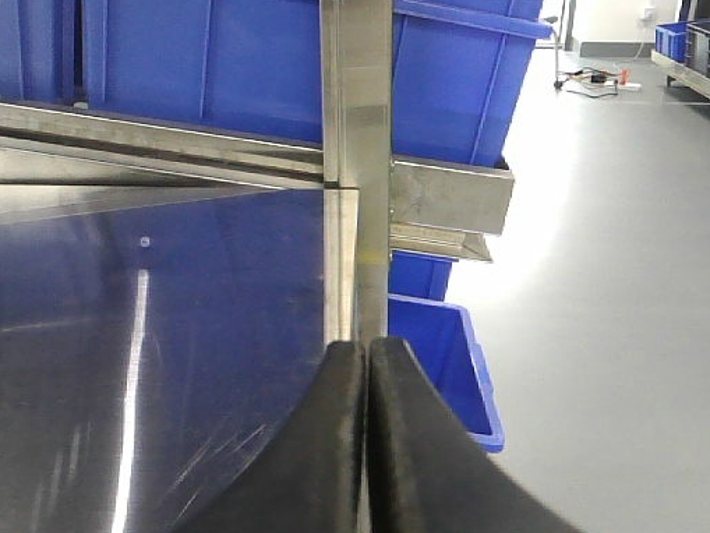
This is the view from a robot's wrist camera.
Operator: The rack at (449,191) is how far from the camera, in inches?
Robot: 28.4 inches
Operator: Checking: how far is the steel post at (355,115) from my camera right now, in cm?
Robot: 63.1 centimetres
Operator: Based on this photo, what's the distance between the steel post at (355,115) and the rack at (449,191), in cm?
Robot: 14.9 centimetres
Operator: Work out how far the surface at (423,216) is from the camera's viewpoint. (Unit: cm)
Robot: 73.7 centimetres
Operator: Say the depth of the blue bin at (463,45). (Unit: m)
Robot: 0.688 metres
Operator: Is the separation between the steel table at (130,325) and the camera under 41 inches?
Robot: Yes
